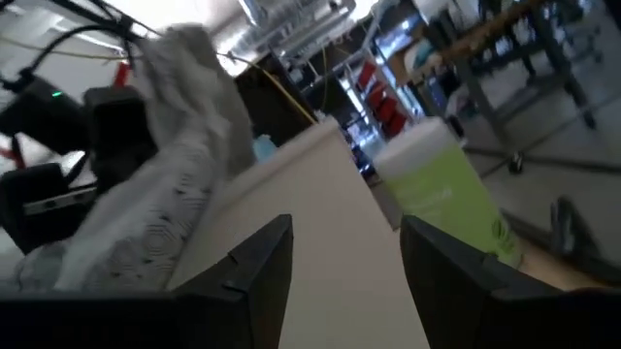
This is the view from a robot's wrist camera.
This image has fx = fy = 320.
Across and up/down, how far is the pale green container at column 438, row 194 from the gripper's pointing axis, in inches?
Right: 5.5 inches / down: 3.9 inches.
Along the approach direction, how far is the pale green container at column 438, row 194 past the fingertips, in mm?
255 millimeters.
